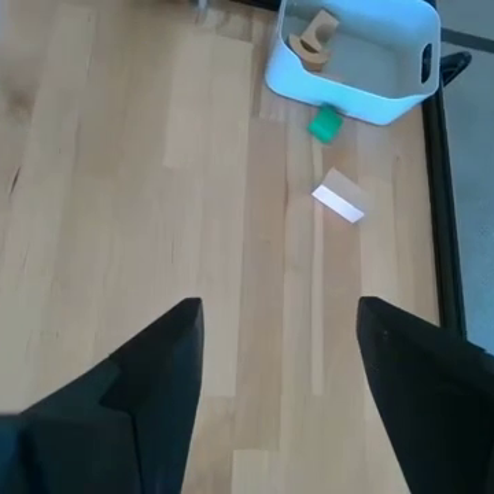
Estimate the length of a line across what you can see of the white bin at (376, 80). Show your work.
True size ≈ 20.5 cm
Edges: (269, 62), (438, 62)
Size in pixels = 438 - 269 = 169 px
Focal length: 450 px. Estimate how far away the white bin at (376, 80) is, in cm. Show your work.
Distance = focal length · true size / size in pixels = 450 · 20.5 / 169 = 54.6 cm
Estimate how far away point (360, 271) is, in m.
0.516
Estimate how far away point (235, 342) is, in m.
0.459
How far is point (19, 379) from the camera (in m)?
0.401
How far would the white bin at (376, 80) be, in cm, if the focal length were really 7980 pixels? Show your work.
Distance = focal length · true size / size in pixels = 7980 · 20.5 / 169 = 968.0 cm
